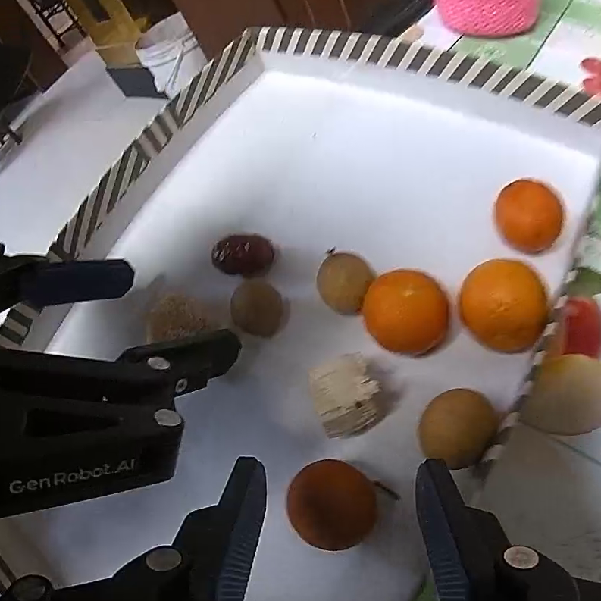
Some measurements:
### To move the view from the dull orange at pixel (331, 504) over to the rough brown chunk, should the camera pan left or right?
A: left B: right
A

### Which side of centre, left or right, is the only one the rough brown chunk is present in?
A: left B: right
A

### If someone viewed this photo upside down, would the dull orange at pixel (331, 504) look higher than the rough brown chunk to them?
A: no B: yes
B

